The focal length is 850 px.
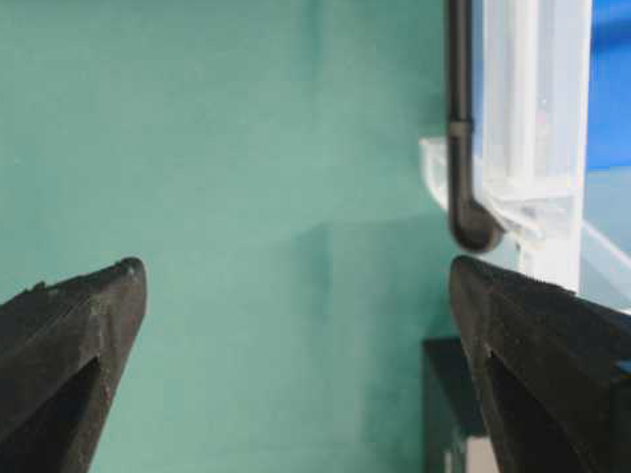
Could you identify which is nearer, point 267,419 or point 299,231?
point 299,231

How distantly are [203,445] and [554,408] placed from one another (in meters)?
0.36

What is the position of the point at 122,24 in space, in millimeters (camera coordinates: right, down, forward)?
(-84, -93, 368)

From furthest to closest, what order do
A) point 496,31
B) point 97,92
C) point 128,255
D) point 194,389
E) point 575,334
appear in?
point 194,389 → point 128,255 → point 97,92 → point 496,31 → point 575,334

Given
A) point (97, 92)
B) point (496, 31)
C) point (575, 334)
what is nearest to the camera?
point (575, 334)

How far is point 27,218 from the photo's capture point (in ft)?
1.29

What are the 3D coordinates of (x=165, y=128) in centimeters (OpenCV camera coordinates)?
(-6.9, -5.0, 38.6)

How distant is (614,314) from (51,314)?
8.4 centimetres

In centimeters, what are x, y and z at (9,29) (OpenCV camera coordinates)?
(-13.3, -9.0, 36.3)

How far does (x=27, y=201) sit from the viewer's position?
0.39m

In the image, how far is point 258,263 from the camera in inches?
16.35

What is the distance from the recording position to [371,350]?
1.445 feet

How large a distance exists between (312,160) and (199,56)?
0.233 ft

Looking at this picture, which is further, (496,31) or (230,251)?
(230,251)

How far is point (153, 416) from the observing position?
438mm

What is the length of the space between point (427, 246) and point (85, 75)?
0.600 feet

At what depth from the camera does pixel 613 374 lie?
10.4 centimetres

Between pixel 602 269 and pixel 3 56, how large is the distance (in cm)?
26.4

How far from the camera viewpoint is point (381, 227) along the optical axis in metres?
0.42

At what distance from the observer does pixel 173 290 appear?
41.4 centimetres

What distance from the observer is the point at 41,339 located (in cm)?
11.4

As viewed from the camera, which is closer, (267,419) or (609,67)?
(609,67)

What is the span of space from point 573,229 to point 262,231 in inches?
7.42
